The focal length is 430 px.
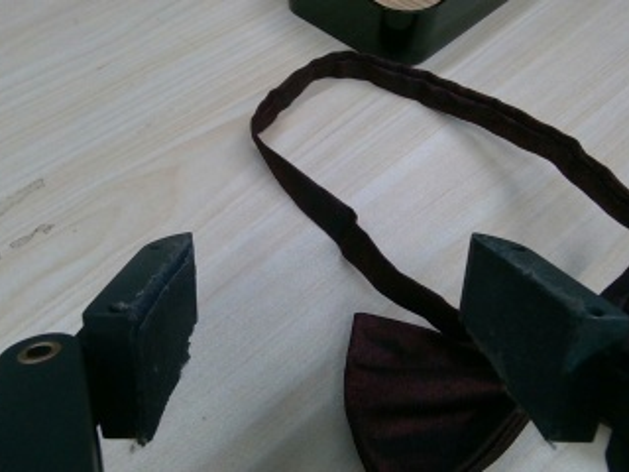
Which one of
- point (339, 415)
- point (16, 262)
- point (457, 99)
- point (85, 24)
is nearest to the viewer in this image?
point (339, 415)

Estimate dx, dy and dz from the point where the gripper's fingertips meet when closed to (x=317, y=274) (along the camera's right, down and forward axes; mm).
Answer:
(-3, 7, 48)

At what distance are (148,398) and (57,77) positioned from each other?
0.221 meters

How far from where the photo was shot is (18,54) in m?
0.236

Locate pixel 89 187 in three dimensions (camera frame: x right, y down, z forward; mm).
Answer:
(-101, -22, 185)

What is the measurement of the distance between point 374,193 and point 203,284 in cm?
7.9

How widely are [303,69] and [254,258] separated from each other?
103mm

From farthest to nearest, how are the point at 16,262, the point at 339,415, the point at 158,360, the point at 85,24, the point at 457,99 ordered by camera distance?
the point at 85,24 → the point at 457,99 → the point at 16,262 → the point at 339,415 → the point at 158,360

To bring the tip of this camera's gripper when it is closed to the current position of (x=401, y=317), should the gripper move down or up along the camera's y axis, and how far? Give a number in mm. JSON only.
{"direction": "down", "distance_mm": 21}

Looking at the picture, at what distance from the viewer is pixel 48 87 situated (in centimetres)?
22.1

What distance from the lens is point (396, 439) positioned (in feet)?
0.431

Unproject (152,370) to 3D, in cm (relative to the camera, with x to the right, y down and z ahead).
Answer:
(-2.8, 2.3, 7.3)

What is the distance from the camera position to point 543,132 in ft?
0.598

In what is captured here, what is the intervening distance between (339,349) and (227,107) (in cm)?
12.9

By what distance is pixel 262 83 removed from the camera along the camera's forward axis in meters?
0.216

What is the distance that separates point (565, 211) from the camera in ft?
0.570

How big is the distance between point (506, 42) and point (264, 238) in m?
0.168

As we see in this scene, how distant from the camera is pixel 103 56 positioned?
232mm

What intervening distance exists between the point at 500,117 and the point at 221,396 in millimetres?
160

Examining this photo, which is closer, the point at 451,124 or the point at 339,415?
the point at 339,415

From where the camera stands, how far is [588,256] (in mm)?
163

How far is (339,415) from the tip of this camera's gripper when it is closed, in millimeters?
56

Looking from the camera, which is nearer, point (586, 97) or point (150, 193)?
point (150, 193)

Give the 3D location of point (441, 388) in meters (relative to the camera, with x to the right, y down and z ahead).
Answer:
(0.039, 0.048, 0.135)

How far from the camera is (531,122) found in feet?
0.613

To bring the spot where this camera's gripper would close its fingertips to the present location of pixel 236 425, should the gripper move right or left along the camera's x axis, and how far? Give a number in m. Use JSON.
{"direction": "left", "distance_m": 0.029}
